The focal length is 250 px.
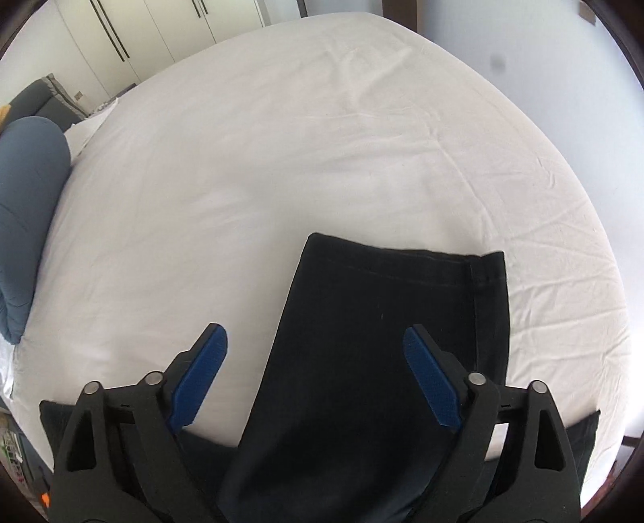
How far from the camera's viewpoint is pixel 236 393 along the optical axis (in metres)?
0.249

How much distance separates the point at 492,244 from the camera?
0.258 m

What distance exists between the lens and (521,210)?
26.3 centimetres

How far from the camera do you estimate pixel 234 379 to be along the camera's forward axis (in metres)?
0.257

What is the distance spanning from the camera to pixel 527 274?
22.8cm
